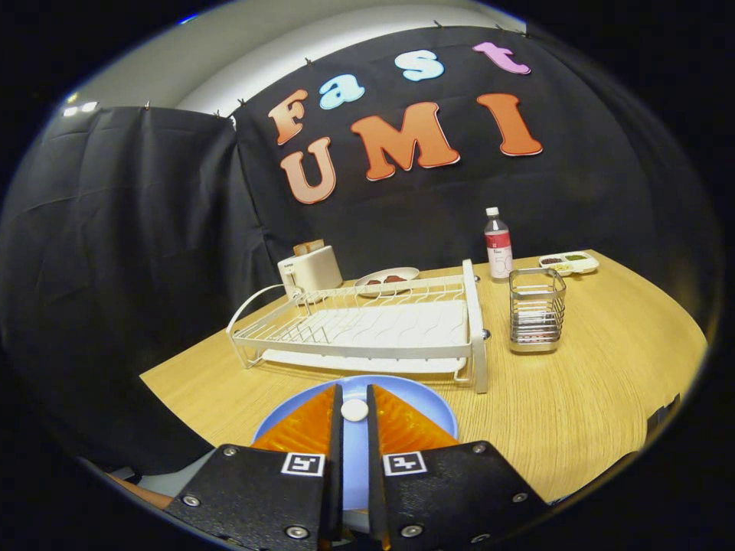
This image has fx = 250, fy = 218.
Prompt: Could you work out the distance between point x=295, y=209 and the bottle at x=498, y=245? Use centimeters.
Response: 84.8

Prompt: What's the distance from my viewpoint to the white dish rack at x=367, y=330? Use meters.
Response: 0.459

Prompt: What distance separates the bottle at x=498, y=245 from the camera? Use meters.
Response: 0.503

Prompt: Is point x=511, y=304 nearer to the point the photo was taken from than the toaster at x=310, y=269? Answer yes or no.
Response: yes

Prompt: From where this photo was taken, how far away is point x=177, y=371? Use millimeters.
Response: 425

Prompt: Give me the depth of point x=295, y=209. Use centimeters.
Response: 103.8

